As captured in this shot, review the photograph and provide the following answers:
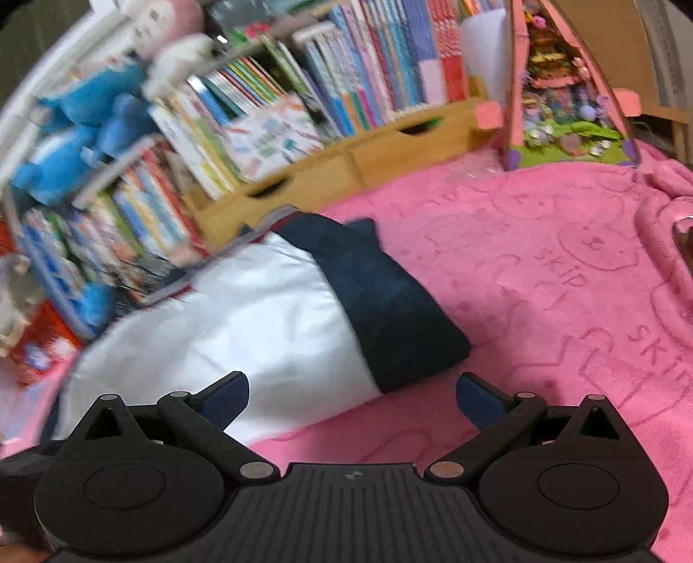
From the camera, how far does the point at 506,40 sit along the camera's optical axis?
0.959 feet

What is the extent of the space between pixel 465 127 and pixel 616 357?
0.406 metres

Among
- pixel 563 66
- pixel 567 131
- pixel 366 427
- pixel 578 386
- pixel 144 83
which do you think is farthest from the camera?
pixel 144 83

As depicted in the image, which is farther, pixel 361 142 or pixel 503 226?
pixel 361 142

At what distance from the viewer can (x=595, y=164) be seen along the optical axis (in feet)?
0.876

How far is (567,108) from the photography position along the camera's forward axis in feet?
0.835

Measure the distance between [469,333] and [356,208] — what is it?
27.0 cm

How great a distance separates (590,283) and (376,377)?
0.498 feet

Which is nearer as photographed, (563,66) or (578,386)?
(578,386)

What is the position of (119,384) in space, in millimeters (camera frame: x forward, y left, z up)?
(256, 233, -86)

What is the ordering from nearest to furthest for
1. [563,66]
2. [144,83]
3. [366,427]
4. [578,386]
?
[578,386] < [366,427] < [563,66] < [144,83]

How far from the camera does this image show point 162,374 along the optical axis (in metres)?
0.241

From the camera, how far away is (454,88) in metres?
0.416

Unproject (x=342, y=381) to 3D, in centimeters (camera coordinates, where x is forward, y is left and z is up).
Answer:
(17.4, 0.6, -4.5)

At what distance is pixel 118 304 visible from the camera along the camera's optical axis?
0.475 meters

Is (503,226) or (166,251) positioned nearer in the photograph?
(503,226)

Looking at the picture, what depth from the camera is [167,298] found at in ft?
1.181

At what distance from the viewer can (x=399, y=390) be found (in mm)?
172

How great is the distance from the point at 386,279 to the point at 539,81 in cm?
29.2

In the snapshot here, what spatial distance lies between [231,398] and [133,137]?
1.688ft

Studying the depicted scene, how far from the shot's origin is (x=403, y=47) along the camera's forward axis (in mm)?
382

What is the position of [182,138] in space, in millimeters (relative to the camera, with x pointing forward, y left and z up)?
(427, 277, 261)

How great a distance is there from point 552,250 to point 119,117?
0.598 metres
